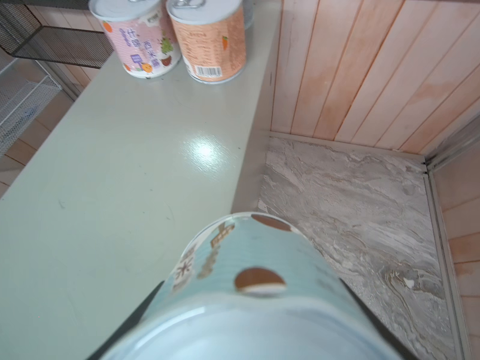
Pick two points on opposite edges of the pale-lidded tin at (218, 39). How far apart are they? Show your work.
Physical size ≈ 6.9 cm
Edges: (179, 42), (244, 38)
Apparent size = √((244 - 179)² + (42 - 38)²) = 65 px
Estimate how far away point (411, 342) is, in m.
0.400
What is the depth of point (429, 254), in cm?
46.7
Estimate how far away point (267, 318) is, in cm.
5.5
